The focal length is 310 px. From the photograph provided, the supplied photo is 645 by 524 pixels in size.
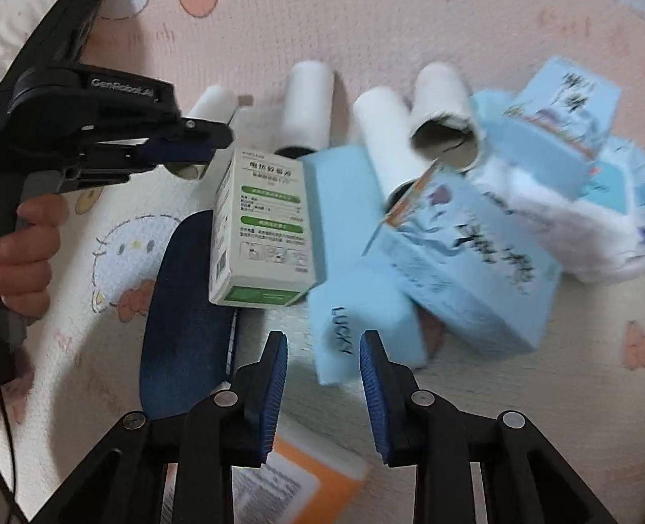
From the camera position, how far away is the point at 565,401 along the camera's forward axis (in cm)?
11.1

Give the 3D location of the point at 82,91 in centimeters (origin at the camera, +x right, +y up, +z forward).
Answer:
(-10.0, 7.1, 8.5)

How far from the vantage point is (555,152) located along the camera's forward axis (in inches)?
4.81

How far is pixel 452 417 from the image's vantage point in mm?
63

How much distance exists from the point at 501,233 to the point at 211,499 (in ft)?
0.47

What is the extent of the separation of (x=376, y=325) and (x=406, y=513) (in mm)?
98

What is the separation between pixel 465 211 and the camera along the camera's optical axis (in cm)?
12.6

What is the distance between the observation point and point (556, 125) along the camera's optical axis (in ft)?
0.41

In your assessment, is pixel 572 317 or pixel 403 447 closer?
pixel 403 447

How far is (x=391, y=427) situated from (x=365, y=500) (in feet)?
0.28

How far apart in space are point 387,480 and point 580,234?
14.9cm

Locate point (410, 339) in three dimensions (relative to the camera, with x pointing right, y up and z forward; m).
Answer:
(0.043, -0.038, 0.144)

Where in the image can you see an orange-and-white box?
[298, 497]

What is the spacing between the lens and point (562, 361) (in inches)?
4.74

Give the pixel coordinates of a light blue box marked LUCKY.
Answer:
[353,270]

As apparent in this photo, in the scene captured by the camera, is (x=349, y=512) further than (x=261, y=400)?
Yes

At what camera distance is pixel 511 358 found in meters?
0.13

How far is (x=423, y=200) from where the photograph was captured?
0.424 feet

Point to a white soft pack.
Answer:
(585,220)

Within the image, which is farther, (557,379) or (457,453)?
(557,379)
